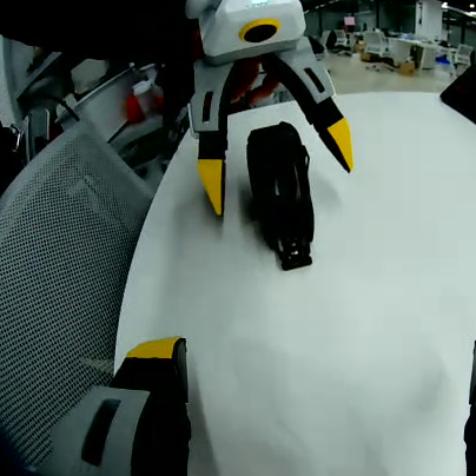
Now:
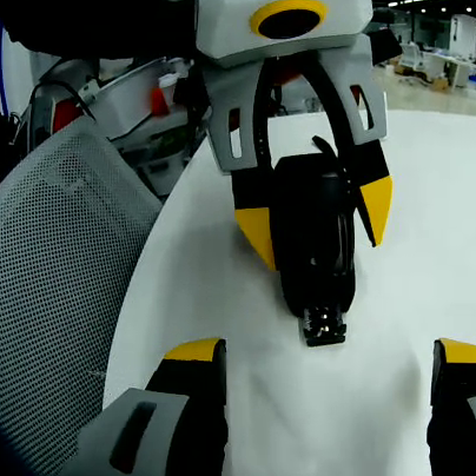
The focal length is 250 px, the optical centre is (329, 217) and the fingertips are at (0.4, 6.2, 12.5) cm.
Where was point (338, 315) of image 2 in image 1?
[303, 243]
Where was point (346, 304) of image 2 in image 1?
[310, 234]
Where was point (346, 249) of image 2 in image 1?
[303, 186]
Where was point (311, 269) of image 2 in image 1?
[276, 199]
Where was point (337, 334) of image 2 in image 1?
[305, 257]
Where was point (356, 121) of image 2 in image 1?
[313, 89]
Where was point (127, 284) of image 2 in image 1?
[127, 274]
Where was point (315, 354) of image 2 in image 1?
[289, 277]
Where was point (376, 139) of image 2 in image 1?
[328, 97]
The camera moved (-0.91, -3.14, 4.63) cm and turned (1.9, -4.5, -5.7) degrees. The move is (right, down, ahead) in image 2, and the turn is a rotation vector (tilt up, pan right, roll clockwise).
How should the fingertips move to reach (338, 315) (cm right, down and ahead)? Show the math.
Match in image 1: (303, 243)
Lens distortion: too large to triangulate
Estimated depth ≈ 14.8 cm
Right of the camera ≈ 0.5 cm
Down from the camera ≈ 6.1 cm
Offset = (right, down, depth) − fingertips = (0.5, 6.1, 14.8) − (0.4, 6.2, 12.5) = (0.1, -0.1, 2.3) cm
Between the fingers? no
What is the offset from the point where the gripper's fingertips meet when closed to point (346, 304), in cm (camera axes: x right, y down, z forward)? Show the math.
Match in image 1: (310, 234)
Lens distortion: too large to triangulate
Estimated depth ≈ 15.3 cm
Right of the camera ≈ 1.1 cm
Down from the camera ≈ 5.6 cm
Offset = (right, down, depth) − fingertips = (1.1, 5.6, 15.3) − (0.4, 6.2, 12.5) = (0.7, -0.6, 2.8) cm
Between the fingers? no
